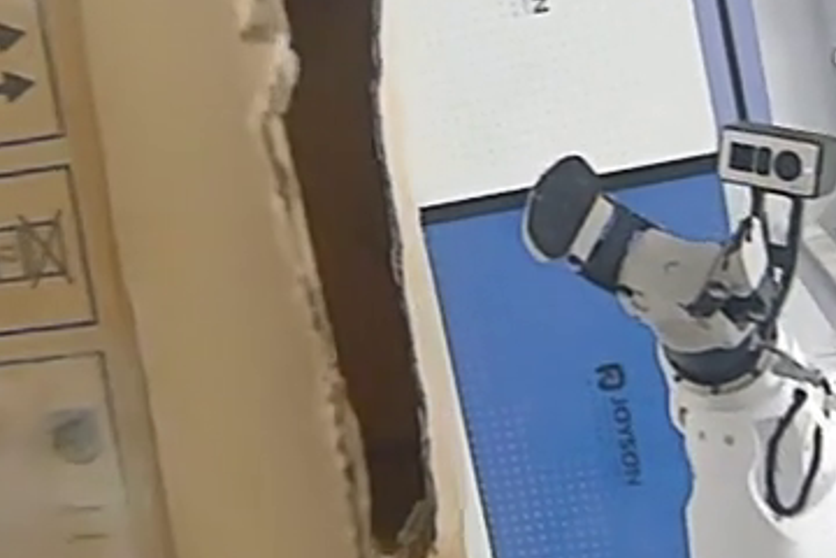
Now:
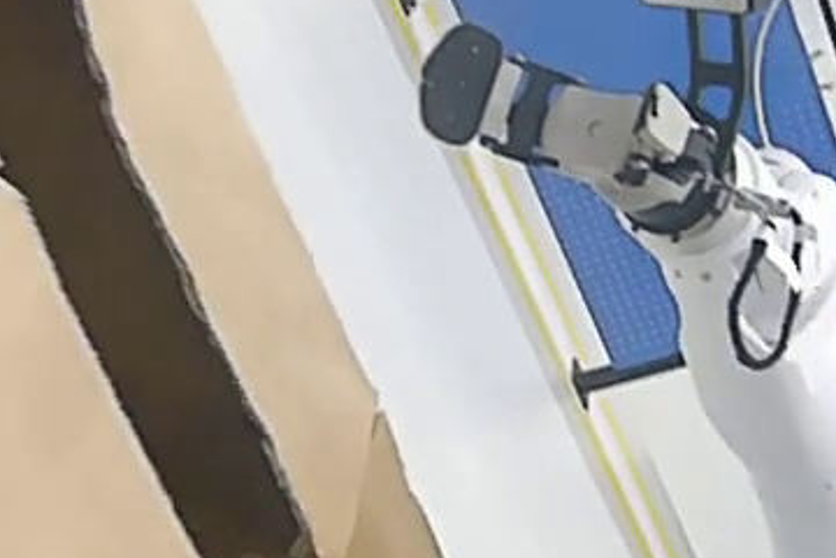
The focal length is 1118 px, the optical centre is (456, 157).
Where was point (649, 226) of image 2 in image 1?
[692, 375]
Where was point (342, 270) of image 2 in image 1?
hidden
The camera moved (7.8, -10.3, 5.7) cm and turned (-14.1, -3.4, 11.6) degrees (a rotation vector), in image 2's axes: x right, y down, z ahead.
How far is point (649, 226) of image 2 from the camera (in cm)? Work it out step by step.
In image 1: (692, 375)
Lens distortion: small
Corrected for the turn = (692, 375) rotated by (14.1, 3.4, -11.6) degrees = (770, 41)
Disparity in y = 41 − 226 = -185 px
Pixels from centre = 41 − 157 = -116 px
Depth = (focal length × move down − pixels from centre × move ahead) ÷ disparity = (1118 × (-10.3) − (-116) × 5.7) ÷ (-185) = (-11515.4 − (-661.2)) ÷ (-185) = -10854.2 ÷ (-185) = 58.7 cm
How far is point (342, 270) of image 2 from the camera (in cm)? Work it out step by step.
In image 1: hidden, so can't triangulate
Estimated depth ≈ 236.5 cm
